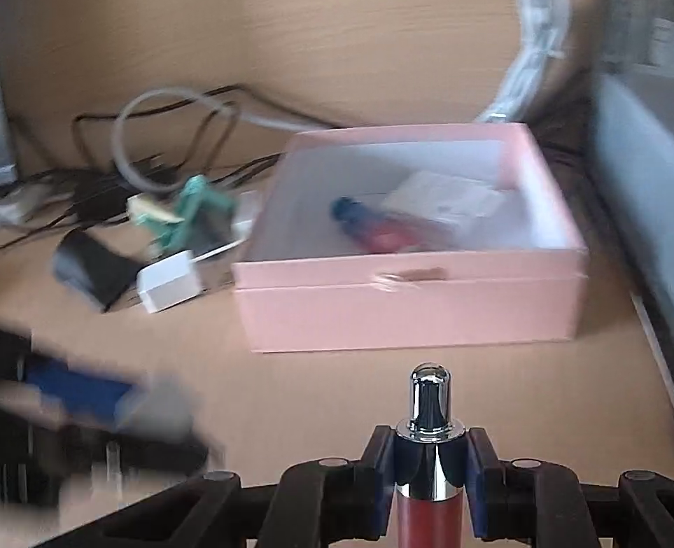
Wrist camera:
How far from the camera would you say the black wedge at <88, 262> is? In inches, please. 15.8 inches.
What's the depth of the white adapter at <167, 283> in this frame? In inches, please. 14.9 inches.
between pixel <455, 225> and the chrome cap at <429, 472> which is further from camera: Pixel <455, 225>.
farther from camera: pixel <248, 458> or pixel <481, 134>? Pixel <481, 134>.
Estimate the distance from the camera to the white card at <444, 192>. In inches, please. 16.3 inches.
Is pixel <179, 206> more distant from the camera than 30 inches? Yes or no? No.
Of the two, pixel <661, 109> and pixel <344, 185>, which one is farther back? Pixel <344, 185>.
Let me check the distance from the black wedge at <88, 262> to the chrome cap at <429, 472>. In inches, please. 14.7 inches.
